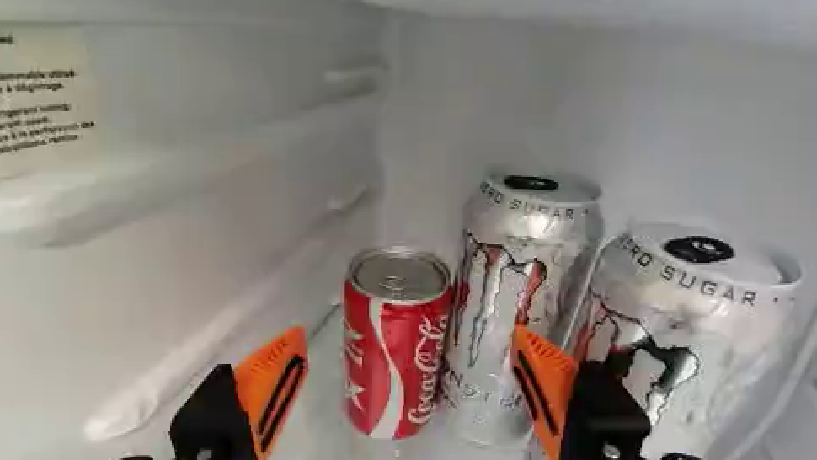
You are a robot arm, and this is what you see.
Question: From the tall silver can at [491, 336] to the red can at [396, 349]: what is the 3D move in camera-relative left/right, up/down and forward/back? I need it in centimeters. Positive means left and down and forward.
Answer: 4.4, 0.9, 1.3

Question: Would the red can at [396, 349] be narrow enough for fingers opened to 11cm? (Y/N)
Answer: Y

